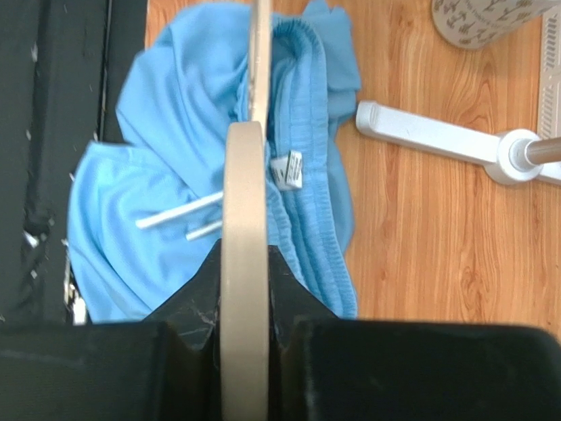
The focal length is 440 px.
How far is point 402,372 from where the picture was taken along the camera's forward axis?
33mm

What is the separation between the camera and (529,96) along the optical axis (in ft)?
1.676

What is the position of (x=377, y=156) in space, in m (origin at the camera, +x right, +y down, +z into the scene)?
(0.102, -0.058, 0.472)

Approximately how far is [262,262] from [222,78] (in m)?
0.348

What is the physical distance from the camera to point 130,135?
40.2 centimetres

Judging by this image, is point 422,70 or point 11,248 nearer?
point 11,248

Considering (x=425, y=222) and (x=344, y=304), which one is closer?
(x=344, y=304)

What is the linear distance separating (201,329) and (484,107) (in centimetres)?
50.4

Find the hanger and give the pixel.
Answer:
(245, 268)

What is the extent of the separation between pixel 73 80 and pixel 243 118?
170mm

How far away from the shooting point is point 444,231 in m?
0.486

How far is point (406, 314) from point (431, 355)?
1.534ft

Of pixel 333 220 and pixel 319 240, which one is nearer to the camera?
pixel 319 240

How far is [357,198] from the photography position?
0.466 metres

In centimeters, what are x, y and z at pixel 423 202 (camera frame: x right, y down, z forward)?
(15.4, -0.9, 48.1)

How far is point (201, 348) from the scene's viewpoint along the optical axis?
63 millimetres

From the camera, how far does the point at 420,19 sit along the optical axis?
1.591ft

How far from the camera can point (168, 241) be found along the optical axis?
40.0 cm
